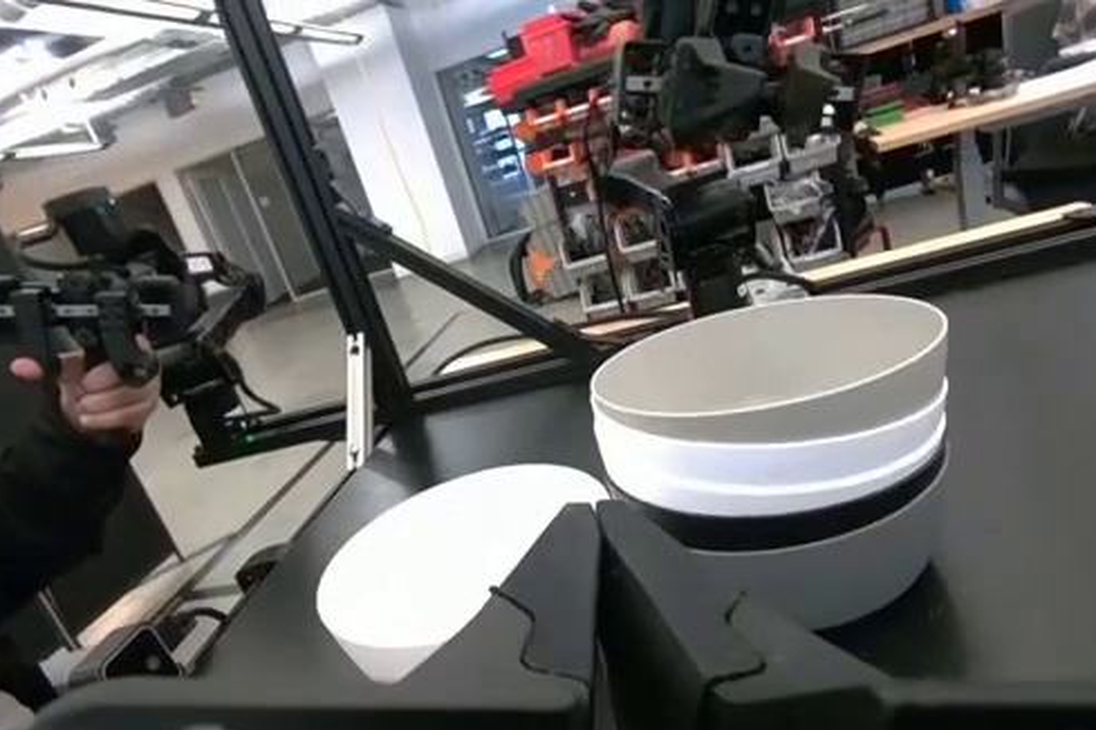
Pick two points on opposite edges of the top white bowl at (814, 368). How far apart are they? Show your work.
Actual size ≈ 15.6 cm
Edges: (592, 393), (944, 354)
Apparent size = √((944 − 592)² + (393 − 354)²) = 354 px
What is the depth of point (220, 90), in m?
4.728
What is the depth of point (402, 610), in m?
0.359
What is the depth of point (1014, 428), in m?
0.445
